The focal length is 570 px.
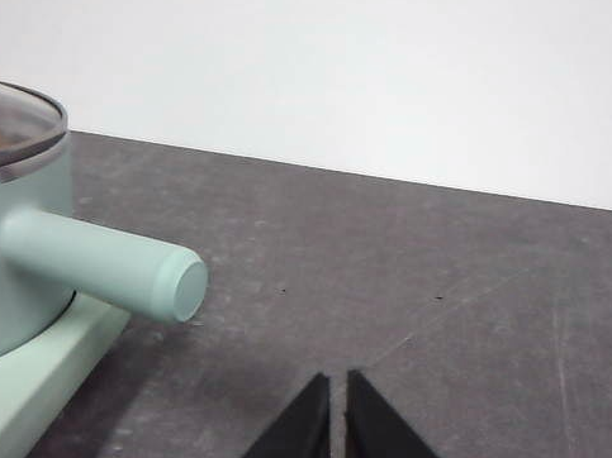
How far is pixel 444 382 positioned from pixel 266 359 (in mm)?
116

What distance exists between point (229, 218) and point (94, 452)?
30.6 cm

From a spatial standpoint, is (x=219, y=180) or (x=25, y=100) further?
(x=219, y=180)

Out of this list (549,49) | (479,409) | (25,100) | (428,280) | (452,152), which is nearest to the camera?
(25,100)

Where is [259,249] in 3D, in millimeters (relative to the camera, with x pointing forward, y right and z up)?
(510, -42, -19)

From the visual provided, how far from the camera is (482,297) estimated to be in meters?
0.469

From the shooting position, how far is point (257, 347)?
37.9 cm

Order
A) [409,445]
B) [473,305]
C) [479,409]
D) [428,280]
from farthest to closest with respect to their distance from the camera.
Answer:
1. [428,280]
2. [473,305]
3. [479,409]
4. [409,445]

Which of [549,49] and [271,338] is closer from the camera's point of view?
[271,338]

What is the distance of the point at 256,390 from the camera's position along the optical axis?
1.115 ft

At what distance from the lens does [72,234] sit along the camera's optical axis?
0.237 m

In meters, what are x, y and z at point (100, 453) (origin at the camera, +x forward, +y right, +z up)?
(0.286, -0.102, -0.112)

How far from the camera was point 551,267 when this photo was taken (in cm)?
53.9

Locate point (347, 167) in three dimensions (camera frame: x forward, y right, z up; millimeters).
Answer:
(739, 54, 79)

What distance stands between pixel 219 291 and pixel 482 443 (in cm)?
21.9

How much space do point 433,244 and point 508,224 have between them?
0.126 metres

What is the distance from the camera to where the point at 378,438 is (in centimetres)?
8.9

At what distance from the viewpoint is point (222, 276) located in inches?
18.11

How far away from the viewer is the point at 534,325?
0.439m

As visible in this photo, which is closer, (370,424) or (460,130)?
(370,424)

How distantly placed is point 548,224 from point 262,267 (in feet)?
1.167

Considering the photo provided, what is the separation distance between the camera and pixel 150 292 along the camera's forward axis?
217mm

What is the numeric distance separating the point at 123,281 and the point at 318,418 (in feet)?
0.470
